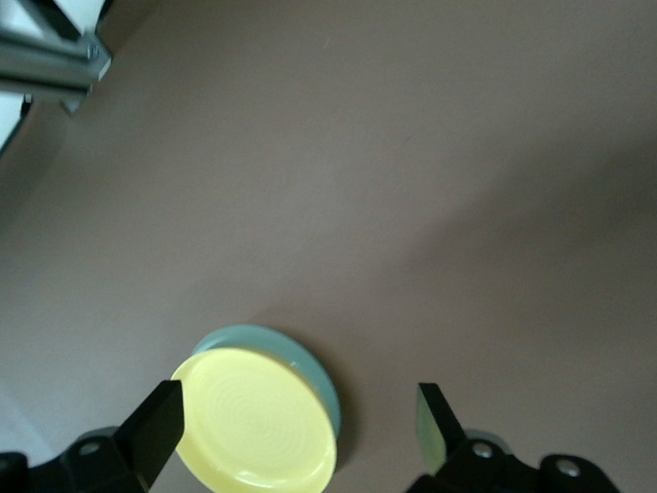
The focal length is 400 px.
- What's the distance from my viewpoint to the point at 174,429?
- Around 14.1 cm.
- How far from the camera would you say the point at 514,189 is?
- Around 30.4 cm.
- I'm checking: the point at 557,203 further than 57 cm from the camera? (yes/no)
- No.
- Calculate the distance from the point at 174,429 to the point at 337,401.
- Around 26.3 cm.
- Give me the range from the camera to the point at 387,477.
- Around 39.9 cm.
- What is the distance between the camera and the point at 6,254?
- Around 49.8 cm.
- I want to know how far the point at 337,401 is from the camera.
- Around 38.3 cm.
